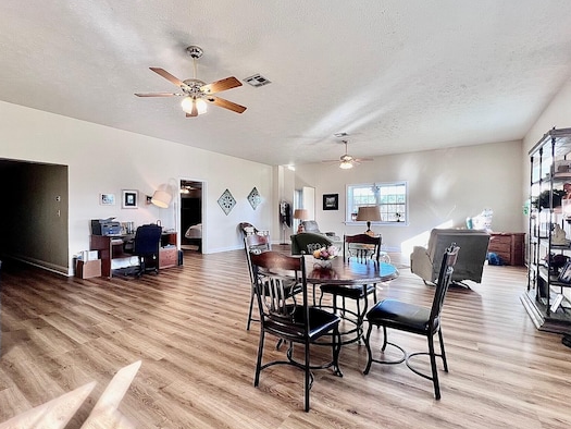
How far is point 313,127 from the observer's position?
19.9 feet

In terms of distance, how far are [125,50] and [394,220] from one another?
804 centimetres

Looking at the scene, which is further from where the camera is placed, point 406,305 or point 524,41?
point 524,41

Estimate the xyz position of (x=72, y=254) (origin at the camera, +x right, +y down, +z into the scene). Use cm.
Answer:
(-403, 75, 536)

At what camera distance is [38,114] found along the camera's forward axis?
15.9 ft

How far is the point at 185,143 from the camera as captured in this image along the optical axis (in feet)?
23.6

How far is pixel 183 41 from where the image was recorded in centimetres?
293

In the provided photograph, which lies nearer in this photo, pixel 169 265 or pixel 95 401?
pixel 95 401

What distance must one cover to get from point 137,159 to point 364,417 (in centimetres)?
638

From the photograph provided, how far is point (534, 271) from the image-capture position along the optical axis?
4.10m

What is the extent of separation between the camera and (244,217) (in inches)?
372

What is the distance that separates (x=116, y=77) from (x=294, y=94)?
236 cm

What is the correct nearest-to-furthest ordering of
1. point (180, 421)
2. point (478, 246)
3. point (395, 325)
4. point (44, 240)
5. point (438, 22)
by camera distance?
1. point (180, 421)
2. point (395, 325)
3. point (438, 22)
4. point (478, 246)
5. point (44, 240)

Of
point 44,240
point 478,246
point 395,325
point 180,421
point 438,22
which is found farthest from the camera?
point 44,240

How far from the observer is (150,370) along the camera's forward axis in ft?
7.35

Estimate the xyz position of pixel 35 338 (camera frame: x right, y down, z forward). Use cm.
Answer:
(-244, 120, 275)

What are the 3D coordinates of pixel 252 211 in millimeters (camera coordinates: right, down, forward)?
(-1115, -92, 9829)

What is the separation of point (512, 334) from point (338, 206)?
23.4 ft

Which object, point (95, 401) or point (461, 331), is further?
point (461, 331)

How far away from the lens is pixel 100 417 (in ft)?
5.66

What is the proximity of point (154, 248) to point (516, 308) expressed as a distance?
5.71m

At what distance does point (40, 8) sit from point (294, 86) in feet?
8.99

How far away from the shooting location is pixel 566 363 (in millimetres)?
2475
